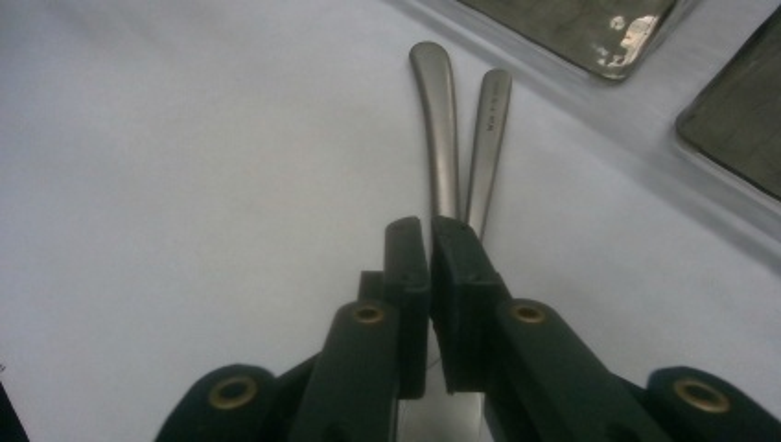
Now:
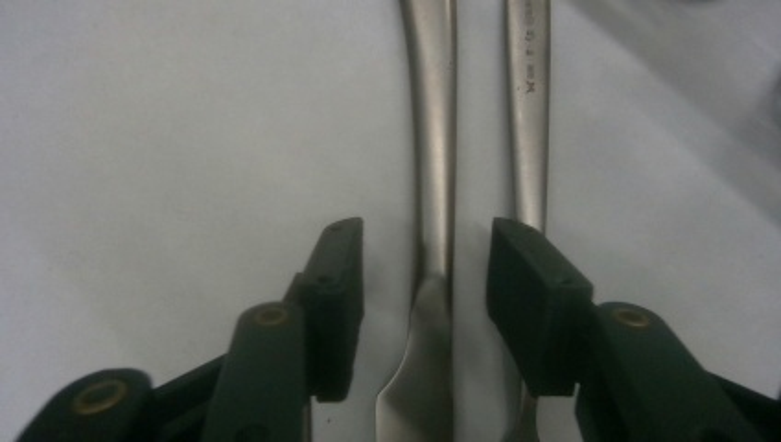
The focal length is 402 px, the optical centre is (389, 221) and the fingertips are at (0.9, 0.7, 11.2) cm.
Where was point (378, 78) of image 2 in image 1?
[401, 128]
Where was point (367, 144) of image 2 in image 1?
[391, 168]
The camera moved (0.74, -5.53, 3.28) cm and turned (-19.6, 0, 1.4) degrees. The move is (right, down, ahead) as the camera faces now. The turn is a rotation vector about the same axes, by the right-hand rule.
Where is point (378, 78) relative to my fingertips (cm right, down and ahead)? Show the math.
Same point in image 1: (401, 128)
Lens distortion: small
Corrected for the turn = (401, 128) rotated by (19.6, 0, -1.4) degrees = (398, -37)
Shift in y = -37 − 78 = -115 px
Pixels from centre = -37 − 221 = -258 px
Depth = (focal length × move down − pixels from centre × move ahead) / shift = (402 × (-5.53) − (-258) × 3.28) / (-115) = (-2223.06 − (-846.24)) / (-115) = -1376.82 / (-115) = 12.0 cm
Right of the camera = (x − centre x) × depth / focal length = (378 − 389) × 12.0 / 402 = -0.3 cm
Down from the camera = (y − centre y) × depth / focal length = (78 − 221) × 12.0 / 402 = -4.3 cm
Offset = (right, down, depth) − fingertips = (-0.3, -4.3, 12.0) − (0.9, 0.7, 11.2) = (-1.2, -5.0, 0.8) cm
Would the fingertips close on that exact spot? no
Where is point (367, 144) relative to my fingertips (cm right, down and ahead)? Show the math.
Same point in image 1: (391, 168)
Lens distortion: small
Corrected for the turn = (391, 168) rotated by (19.6, 0, -1.4) degrees = (388, 15)
Shift in y = 15 − 144 = -129 px
Pixels from centre = 15 − 221 = -206 px
Depth = (focal length × move down − pixels from centre × move ahead) / shift = (402 × (-5.53) − (-206) × 3.28) / (-129) = (-2223.06 − (-675.68)) / (-129) = -1547.38 / (-129) = 12.0 cm
Right of the camera = (x − centre x) × depth / focal length = (367 − 389) × 12.0 / 402 = -0.7 cm
Down from the camera = (y − centre y) × depth / focal length = (144 − 221) × 12.0 / 402 = -2.3 cm
Offset = (right, down, depth) − fingertips = (-0.7, -2.3, 12.0) − (0.9, 0.7, 11.2) = (-1.6, -3.0, 0.8) cm
Would the fingertips close on that exact spot? no
